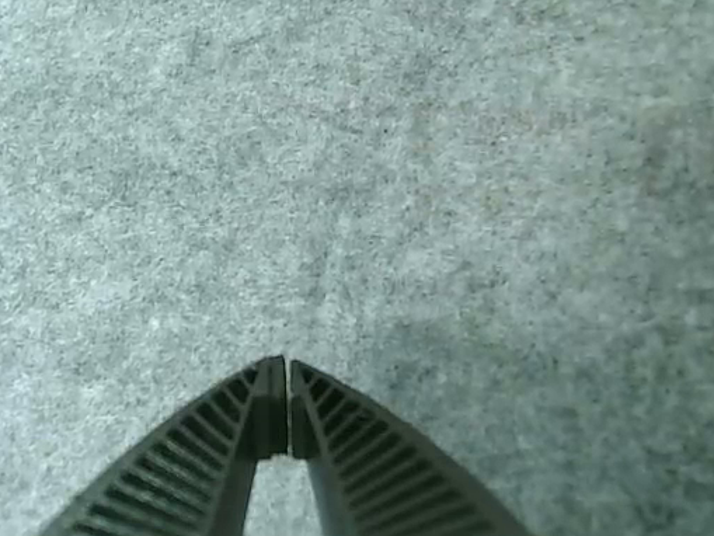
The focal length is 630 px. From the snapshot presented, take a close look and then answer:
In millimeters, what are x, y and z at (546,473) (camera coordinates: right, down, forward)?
(44, 48, 151)

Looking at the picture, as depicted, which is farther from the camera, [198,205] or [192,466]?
[198,205]

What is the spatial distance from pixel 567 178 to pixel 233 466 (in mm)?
116

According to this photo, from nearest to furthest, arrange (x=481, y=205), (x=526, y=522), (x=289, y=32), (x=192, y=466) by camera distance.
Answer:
1. (x=192, y=466)
2. (x=526, y=522)
3. (x=481, y=205)
4. (x=289, y=32)

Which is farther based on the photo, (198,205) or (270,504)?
(198,205)

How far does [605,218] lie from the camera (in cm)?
16.4

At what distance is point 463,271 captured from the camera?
6.57 inches

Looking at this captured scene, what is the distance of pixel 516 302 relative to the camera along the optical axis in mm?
163

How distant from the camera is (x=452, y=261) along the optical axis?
0.551ft

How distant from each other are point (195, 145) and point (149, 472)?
4.77 inches

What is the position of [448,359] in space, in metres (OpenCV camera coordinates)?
(0.023, 0.023, 0.162)

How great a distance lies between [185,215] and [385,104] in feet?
0.219

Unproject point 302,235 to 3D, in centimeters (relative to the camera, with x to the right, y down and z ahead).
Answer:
(-1.5, -0.9, 17.7)

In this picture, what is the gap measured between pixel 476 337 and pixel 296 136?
0.254ft

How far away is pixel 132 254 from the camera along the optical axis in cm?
18.5

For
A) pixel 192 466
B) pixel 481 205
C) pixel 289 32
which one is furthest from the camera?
pixel 289 32

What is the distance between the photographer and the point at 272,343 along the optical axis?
0.170m

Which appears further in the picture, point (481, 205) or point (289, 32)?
point (289, 32)

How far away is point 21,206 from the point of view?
0.197m

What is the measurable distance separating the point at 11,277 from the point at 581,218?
0.547 feet

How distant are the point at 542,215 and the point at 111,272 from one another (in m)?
0.123

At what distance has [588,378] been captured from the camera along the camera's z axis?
155mm

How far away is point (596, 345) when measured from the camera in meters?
0.157
